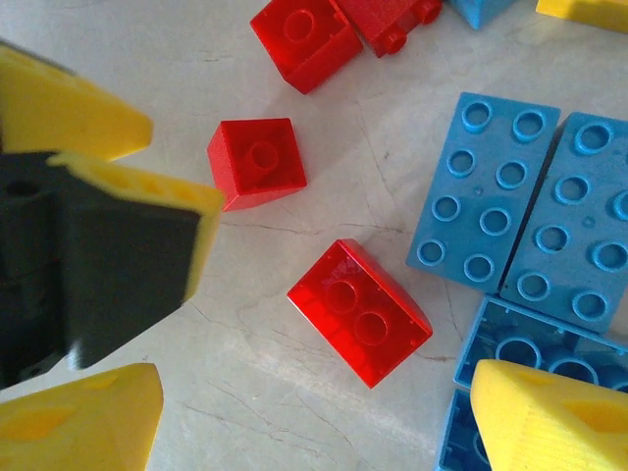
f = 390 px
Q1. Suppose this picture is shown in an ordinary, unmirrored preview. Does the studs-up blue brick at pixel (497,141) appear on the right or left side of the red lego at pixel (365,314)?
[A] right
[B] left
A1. [A]

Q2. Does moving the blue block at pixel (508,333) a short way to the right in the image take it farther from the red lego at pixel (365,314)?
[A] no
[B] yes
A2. [B]

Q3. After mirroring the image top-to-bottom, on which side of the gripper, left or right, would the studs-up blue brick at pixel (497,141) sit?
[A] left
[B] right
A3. [B]

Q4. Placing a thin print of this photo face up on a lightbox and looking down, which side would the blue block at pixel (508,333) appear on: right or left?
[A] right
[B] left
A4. [A]

